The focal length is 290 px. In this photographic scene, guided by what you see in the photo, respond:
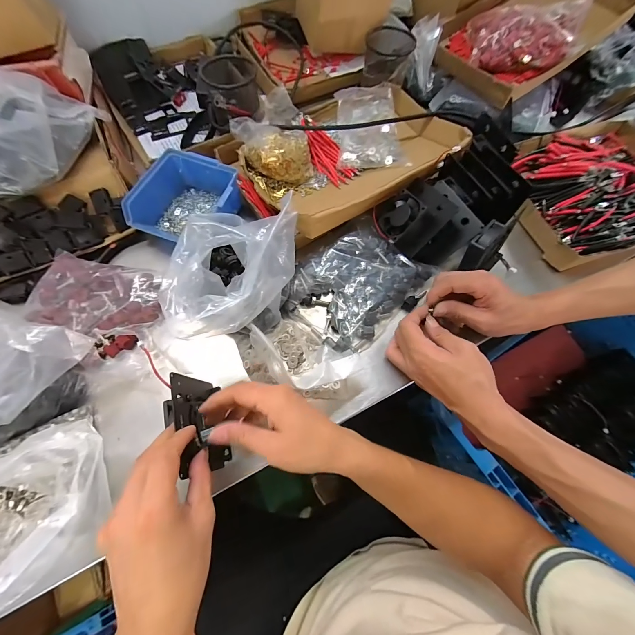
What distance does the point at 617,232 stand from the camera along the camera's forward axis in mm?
440

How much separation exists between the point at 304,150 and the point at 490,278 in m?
0.34

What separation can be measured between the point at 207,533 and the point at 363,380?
22.9 centimetres

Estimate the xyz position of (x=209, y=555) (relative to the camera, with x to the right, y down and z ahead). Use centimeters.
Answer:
(-8.5, 18.6, 22.7)

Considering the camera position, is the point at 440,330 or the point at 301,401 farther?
the point at 440,330

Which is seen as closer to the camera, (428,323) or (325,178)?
(428,323)

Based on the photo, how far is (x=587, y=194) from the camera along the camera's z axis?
1.519 feet

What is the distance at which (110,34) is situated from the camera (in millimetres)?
611

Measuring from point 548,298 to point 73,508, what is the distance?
528 mm

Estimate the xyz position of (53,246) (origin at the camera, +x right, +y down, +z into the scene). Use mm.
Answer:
(-374, -101, 412)

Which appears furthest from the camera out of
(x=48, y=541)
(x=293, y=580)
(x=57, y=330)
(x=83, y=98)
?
(x=293, y=580)

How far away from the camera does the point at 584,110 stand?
64.9 centimetres

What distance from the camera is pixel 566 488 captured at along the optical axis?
25.3 centimetres

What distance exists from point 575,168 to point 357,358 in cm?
49.7

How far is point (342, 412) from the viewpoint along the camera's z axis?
14.13 inches

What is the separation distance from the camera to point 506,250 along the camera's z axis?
0.51 meters

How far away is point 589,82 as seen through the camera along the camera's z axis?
0.59m

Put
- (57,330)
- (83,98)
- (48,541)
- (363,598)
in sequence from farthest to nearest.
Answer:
(83,98) > (363,598) > (57,330) > (48,541)

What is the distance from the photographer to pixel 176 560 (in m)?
0.21

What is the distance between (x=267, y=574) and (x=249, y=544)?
0.06 m

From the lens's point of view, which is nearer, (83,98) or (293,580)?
(83,98)

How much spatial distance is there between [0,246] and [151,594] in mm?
468

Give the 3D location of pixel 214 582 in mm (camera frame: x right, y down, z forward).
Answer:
(-175, 452, 495)
